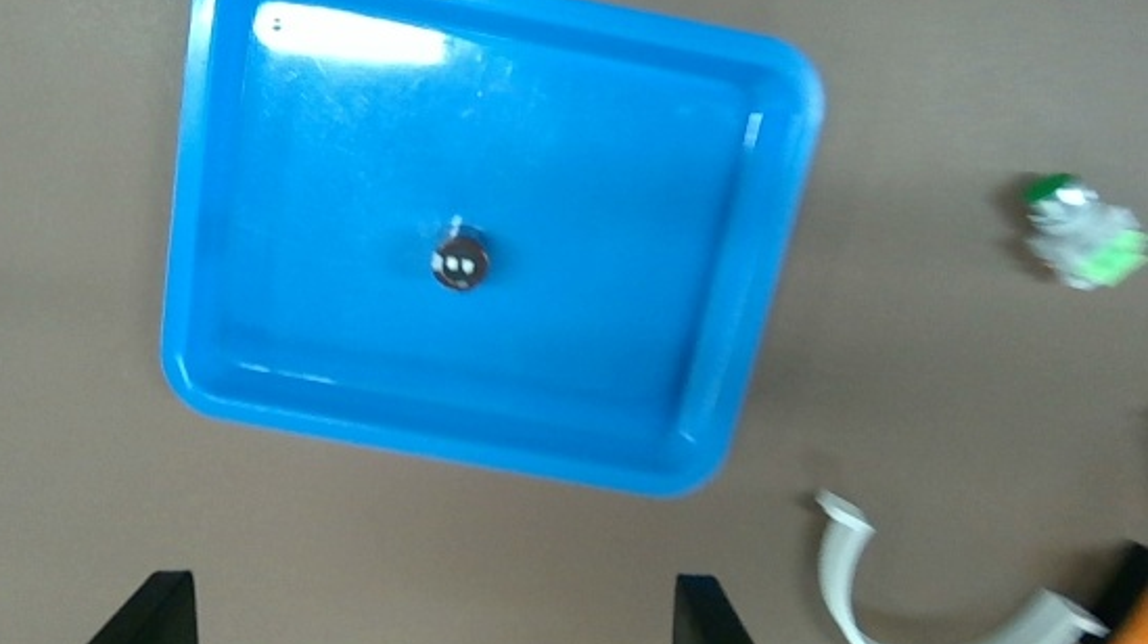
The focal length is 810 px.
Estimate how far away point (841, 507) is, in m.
0.495
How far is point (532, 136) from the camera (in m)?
0.456
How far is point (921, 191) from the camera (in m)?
0.462
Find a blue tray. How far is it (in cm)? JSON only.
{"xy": [486, 216], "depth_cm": 46.7}
